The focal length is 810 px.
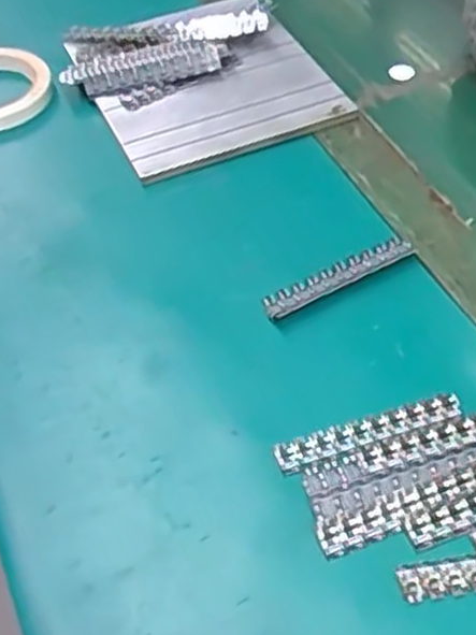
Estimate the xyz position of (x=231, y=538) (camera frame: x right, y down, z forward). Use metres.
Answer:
(-0.003, 0.114, 0.412)

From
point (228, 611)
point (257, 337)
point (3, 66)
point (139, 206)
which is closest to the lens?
point (228, 611)

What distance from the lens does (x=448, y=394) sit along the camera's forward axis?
1.522ft

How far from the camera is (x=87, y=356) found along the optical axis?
1.622ft

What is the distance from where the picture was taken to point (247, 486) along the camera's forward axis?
0.433 m

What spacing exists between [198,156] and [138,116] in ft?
0.220

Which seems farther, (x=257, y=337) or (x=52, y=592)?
(x=257, y=337)

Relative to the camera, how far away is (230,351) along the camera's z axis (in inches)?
19.34

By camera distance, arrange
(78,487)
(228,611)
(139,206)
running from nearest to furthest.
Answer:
(228,611), (78,487), (139,206)

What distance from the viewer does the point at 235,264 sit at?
53.4 cm

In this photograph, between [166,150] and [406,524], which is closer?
[406,524]

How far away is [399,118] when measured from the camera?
0.650 metres

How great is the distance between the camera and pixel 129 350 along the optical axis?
492mm

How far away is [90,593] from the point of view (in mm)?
394

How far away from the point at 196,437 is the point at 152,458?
0.027 m

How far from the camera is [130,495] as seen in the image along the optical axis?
0.431 m

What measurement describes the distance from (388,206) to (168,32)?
25.4cm

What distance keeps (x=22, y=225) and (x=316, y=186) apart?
0.210 metres

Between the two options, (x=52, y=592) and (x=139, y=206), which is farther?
(x=139, y=206)

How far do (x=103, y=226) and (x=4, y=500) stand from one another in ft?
0.705

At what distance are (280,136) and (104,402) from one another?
10.48 inches

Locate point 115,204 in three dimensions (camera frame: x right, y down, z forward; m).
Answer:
(-0.087, -0.080, 0.585)

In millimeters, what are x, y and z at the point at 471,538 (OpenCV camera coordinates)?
(119, 113, 405)
